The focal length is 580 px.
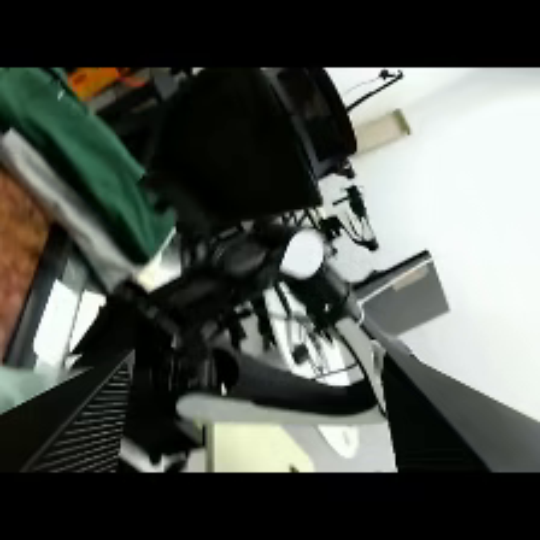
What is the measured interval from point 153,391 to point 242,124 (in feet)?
3.375

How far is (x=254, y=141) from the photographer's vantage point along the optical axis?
1578mm

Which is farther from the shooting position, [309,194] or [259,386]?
[309,194]

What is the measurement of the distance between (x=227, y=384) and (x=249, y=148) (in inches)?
39.32

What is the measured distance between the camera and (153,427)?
2.357 feet

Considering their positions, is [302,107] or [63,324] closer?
[63,324]

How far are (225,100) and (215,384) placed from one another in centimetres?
103.0

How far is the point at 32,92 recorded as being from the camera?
0.755 meters

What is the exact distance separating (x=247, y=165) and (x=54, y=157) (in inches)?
35.90

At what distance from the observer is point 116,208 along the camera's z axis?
0.814 m

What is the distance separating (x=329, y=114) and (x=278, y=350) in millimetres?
655

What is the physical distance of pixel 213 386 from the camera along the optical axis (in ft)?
2.304

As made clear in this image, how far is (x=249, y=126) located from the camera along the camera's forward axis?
61.47 inches

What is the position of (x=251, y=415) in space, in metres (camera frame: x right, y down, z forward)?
(0.000, 0.165, 0.695)

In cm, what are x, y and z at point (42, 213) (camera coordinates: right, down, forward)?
(-28.1, -8.8, 77.6)

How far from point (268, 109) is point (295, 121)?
0.254 feet

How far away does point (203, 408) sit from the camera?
0.696 m

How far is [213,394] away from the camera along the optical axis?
26.95 inches

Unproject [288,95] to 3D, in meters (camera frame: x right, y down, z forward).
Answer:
(0.099, -0.503, 1.584)

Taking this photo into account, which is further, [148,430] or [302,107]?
[302,107]

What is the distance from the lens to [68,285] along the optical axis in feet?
2.573
